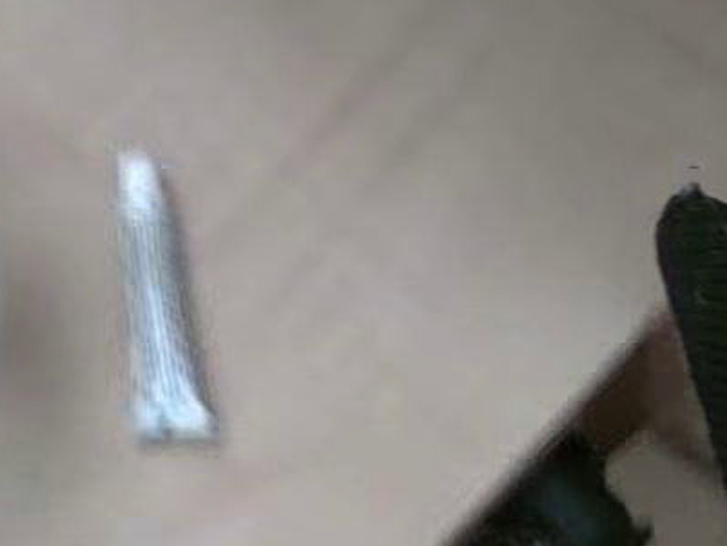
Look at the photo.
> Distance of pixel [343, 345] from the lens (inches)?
About 11.0 in.
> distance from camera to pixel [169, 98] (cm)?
About 30.4 cm.
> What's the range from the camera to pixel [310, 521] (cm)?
About 26.6 cm.
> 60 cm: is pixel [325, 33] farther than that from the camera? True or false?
False.
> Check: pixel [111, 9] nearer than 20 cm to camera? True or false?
False.
